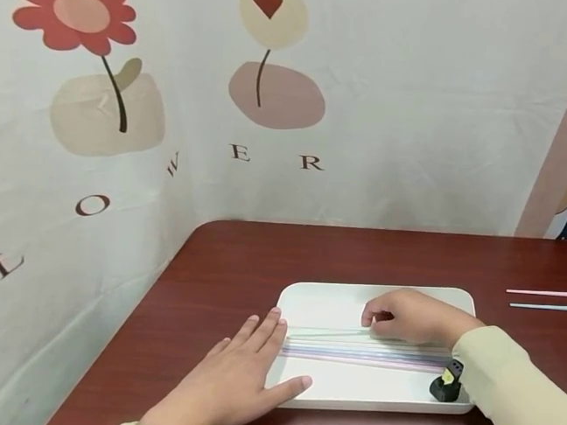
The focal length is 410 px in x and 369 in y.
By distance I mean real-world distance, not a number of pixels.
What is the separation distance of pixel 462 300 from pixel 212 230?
0.47m

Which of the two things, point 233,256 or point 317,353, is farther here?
point 233,256

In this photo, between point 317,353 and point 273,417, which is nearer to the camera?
point 273,417

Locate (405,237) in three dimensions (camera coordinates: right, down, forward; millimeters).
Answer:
(216, 49, 721)

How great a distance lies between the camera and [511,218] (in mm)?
641

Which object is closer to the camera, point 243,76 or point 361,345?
point 361,345

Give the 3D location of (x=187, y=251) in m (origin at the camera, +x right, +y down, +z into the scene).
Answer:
(-0.153, 0.072, 0.762)

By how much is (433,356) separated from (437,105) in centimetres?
38.4

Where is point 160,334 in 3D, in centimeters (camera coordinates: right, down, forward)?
(-15.3, 17.8, 60.3)

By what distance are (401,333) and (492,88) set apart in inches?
15.22

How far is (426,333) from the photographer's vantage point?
0.46 metres

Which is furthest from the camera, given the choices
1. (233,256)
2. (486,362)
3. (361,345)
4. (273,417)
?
(233,256)

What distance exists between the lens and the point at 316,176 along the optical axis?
700 mm

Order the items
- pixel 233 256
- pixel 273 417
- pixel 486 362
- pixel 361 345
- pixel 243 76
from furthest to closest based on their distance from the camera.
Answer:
pixel 233 256, pixel 243 76, pixel 361 345, pixel 273 417, pixel 486 362

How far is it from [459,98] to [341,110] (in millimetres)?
172

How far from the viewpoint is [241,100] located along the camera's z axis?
0.66m

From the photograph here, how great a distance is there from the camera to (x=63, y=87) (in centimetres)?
54.8

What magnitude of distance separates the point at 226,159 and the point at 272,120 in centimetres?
12.8

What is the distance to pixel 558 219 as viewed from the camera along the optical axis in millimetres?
614

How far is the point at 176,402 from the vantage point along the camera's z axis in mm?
430

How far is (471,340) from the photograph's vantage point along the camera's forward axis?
0.41 metres

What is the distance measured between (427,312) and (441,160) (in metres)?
0.27

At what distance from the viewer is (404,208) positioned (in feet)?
2.23
